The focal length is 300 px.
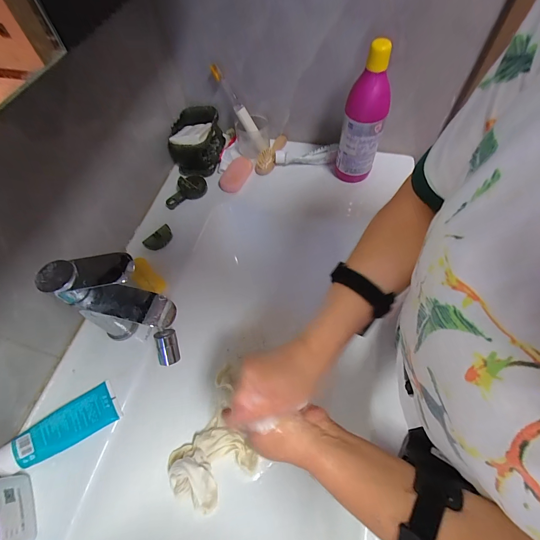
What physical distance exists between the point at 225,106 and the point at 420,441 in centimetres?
68.7

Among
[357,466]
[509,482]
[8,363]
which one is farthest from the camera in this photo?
[8,363]

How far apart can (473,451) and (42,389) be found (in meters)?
0.54

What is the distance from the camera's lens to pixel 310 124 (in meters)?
0.66

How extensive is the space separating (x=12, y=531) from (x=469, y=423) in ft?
1.56

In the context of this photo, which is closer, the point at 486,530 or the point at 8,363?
the point at 486,530

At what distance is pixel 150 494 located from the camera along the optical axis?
444 millimetres

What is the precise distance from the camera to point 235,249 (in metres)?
0.60

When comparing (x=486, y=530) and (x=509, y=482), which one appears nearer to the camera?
(x=509, y=482)

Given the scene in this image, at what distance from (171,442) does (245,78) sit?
71.9cm

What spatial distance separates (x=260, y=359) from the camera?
0.32 m

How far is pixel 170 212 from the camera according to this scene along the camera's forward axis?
1.981 ft

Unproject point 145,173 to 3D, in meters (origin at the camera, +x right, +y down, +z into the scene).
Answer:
(-0.261, -0.203, 0.626)

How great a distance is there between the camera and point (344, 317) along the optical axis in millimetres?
328

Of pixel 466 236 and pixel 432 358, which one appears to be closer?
pixel 466 236

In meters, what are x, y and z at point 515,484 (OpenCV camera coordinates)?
(0.112, 0.098, 0.136)

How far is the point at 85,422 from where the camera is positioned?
407 millimetres

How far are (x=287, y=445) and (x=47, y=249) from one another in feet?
1.33

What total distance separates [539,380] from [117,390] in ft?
1.74

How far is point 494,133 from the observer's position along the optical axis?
0.648 ft

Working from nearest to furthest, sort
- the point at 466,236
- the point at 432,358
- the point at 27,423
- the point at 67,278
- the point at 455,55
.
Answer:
1. the point at 466,236
2. the point at 432,358
3. the point at 67,278
4. the point at 27,423
5. the point at 455,55

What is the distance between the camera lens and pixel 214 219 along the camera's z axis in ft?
1.98

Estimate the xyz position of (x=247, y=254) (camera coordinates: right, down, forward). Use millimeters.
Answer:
(-45, -31, 602)
